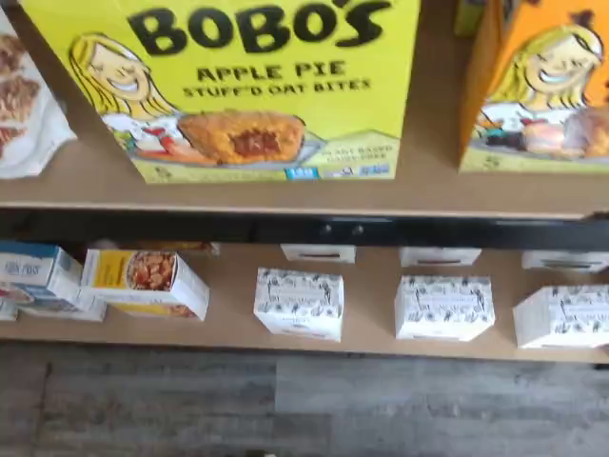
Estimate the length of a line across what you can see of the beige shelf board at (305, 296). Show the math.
Physical size ~ 15.2 cm
Opposite edges: (304, 349), (307, 262)
Apparent size = sqrt((307 - 304)**2 + (349 - 262)**2) = 87 px
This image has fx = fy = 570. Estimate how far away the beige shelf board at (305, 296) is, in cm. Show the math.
Depth = focal length * physical size / apparent size = 570 * 15.2 / 87 = 99.6 cm
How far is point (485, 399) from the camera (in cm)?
99.4
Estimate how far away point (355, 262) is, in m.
1.016
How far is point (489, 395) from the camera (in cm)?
99.6
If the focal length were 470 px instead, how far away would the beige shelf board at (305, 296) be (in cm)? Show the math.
Depth = focal length * physical size / apparent size = 470 * 15.2 / 87 = 82.1 cm
